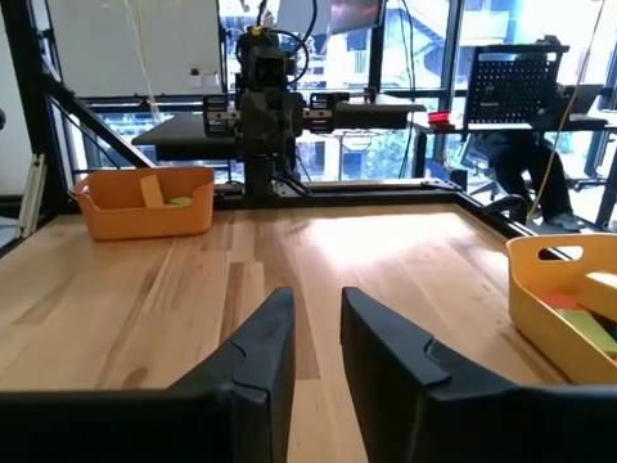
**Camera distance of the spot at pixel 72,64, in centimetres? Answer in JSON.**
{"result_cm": 287}

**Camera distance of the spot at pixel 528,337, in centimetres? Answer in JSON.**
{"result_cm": 40}

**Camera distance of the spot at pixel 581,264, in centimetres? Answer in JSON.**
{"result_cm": 43}

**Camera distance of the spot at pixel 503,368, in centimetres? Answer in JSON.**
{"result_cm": 36}

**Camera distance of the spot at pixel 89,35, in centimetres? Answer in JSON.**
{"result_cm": 280}

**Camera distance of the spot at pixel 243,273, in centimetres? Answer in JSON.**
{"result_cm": 51}

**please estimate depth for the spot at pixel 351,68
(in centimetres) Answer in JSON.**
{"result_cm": 353}

